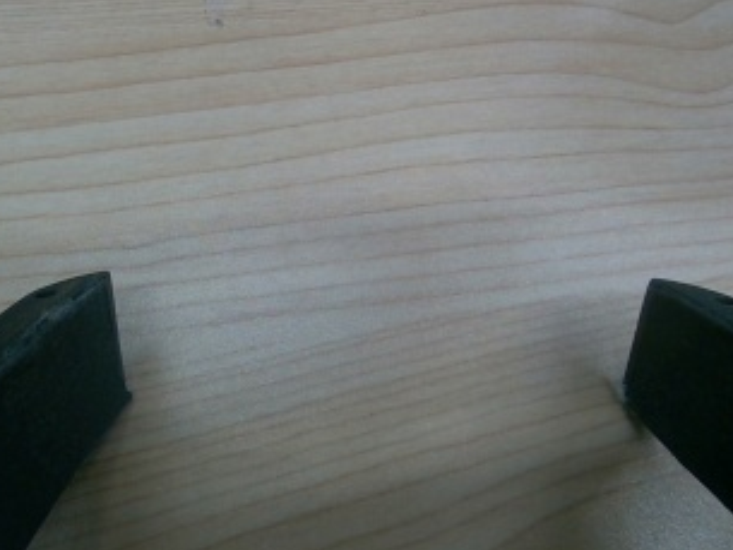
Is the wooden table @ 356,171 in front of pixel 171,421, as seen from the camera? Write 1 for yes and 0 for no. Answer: 0
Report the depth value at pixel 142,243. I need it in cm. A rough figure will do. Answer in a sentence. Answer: Seen from the camera, pixel 142,243 lies at a depth of 11cm.
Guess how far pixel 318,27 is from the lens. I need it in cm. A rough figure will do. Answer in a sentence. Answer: From the lens, pixel 318,27 is about 14cm away.
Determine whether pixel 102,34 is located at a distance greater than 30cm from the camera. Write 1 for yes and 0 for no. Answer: 0
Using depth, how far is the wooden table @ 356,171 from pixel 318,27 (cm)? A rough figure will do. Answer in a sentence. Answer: Measured point to point, the wooden table @ 356,171 and pixel 318,27 are 5cm apart.
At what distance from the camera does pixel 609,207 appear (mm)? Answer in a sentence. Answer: The distance from the camera to pixel 609,207 is 118mm.
